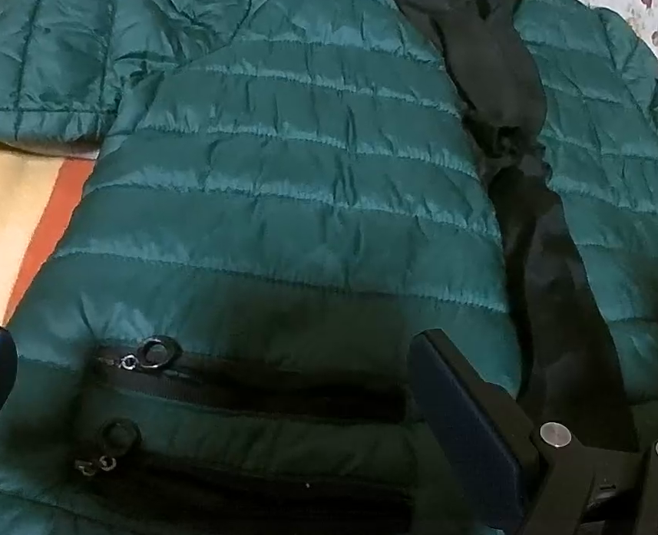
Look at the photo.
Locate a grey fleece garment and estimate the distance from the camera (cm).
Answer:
not visible
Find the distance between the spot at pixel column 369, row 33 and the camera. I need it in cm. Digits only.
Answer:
30.3
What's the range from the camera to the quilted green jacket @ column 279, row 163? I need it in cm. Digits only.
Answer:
22.6
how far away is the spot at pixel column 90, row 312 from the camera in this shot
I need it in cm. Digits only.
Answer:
15.9
